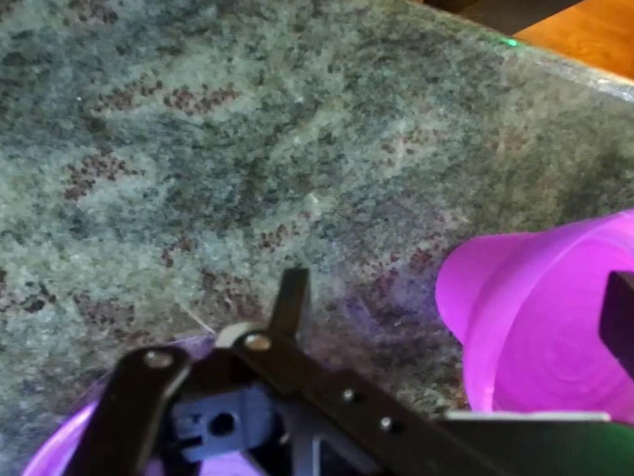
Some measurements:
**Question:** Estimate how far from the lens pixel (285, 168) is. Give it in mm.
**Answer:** 278 millimetres

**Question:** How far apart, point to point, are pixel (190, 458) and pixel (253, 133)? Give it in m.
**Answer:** 0.19 metres

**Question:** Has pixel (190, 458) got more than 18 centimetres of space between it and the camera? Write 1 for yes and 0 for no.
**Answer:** 0

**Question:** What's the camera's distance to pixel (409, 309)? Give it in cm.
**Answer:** 30 centimetres

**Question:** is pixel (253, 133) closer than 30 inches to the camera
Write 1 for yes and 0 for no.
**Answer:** 1

